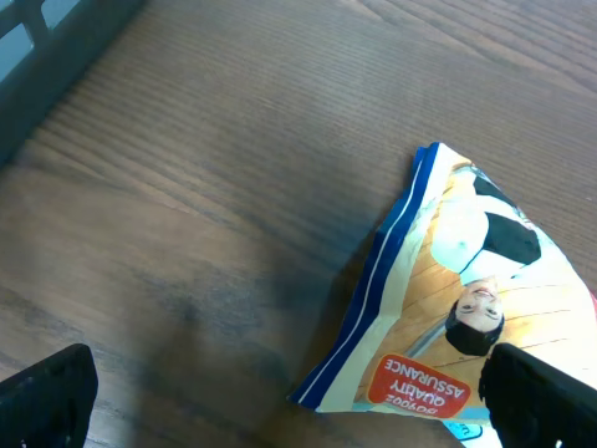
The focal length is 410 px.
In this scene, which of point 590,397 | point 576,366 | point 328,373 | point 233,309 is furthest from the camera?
point 233,309

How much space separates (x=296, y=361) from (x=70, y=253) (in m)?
0.10

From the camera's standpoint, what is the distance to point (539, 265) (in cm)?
13.4

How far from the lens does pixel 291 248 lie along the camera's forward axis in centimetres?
18.5

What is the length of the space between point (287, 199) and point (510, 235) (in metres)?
0.10

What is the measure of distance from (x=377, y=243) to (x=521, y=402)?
0.307 ft

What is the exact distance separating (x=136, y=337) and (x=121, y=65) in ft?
0.47

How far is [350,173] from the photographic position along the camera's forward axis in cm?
20.7

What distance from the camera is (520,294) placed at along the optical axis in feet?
0.41

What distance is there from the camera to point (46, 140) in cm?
18.5

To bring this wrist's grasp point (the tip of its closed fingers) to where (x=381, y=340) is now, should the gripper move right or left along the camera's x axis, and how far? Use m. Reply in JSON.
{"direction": "right", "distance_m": 0.031}

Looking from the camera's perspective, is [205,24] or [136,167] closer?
[136,167]

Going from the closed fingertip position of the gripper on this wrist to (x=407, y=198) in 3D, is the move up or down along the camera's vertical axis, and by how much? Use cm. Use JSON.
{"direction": "up", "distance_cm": 4.5}

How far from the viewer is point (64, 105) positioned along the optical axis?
19.4 cm

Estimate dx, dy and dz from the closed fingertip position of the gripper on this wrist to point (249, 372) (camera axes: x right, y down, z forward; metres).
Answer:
(-0.016, 0.026, 0.066)

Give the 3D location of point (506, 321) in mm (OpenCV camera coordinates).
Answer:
(62, 29, 122)

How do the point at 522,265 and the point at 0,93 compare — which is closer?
the point at 522,265

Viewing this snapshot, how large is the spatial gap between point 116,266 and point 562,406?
158 mm

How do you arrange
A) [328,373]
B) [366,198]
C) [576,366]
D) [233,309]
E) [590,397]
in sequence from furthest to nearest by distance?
1. [366,198]
2. [233,309]
3. [328,373]
4. [576,366]
5. [590,397]

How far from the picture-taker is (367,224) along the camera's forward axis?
19.7cm

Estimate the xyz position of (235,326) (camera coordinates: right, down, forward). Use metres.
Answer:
(-0.026, 0.043, 0.167)

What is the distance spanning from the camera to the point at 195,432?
0.15m

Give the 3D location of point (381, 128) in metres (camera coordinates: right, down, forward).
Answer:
(0.045, -0.052, 0.223)

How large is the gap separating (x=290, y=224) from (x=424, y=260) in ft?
0.23

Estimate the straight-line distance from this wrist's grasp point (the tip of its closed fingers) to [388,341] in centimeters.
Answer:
5.2

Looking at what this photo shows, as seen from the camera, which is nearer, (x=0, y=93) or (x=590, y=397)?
(x=590, y=397)

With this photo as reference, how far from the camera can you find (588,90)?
26.5 cm
